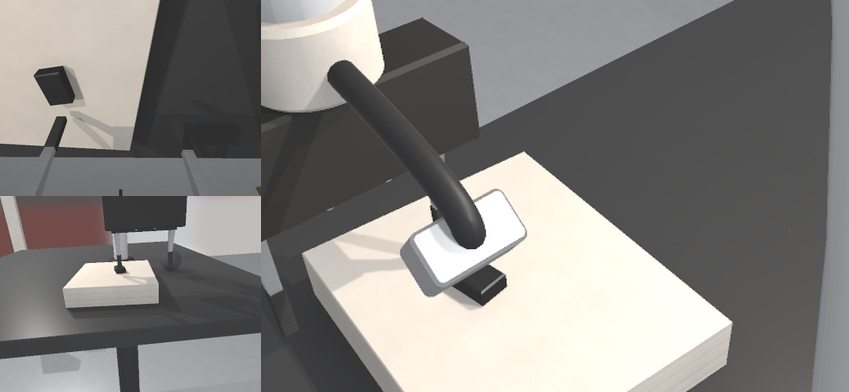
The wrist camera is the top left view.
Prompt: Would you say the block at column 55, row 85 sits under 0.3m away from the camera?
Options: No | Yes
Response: Yes

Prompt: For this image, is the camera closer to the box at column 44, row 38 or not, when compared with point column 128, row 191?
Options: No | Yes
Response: Yes

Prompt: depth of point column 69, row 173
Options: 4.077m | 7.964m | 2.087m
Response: 2.087m

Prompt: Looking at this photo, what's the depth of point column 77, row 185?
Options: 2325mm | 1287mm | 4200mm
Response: 2325mm

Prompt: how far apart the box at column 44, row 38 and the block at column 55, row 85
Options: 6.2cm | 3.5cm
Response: 3.5cm

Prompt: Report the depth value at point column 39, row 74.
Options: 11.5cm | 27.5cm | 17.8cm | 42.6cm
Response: 11.5cm

